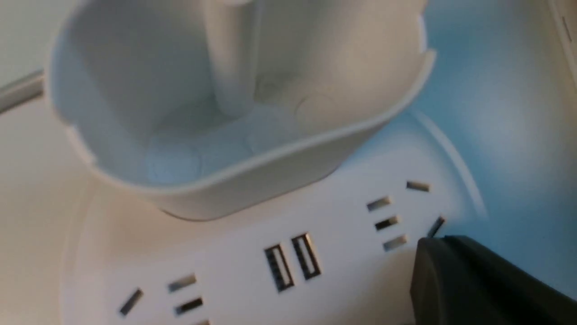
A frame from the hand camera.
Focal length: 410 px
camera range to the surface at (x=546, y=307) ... 7.5 centimeters.
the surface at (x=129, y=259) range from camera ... 10.5 centimeters.
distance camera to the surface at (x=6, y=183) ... 10.7 centimeters.
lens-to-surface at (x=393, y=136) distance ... 11.9 centimeters.
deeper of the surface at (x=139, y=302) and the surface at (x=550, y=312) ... The surface at (x=139, y=302).
